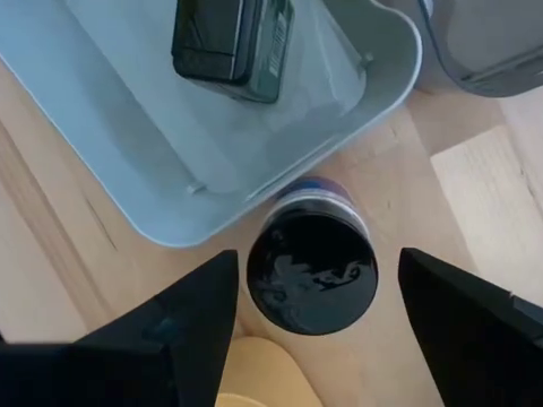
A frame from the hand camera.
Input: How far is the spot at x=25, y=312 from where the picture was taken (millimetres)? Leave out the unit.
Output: 276
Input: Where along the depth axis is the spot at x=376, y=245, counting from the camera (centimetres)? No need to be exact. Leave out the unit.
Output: 23
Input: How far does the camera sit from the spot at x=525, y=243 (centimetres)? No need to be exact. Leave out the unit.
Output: 22
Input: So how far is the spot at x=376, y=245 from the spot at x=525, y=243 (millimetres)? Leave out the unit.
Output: 90
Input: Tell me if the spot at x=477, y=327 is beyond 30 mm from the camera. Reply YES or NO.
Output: YES
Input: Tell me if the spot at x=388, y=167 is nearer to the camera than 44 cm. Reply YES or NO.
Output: YES
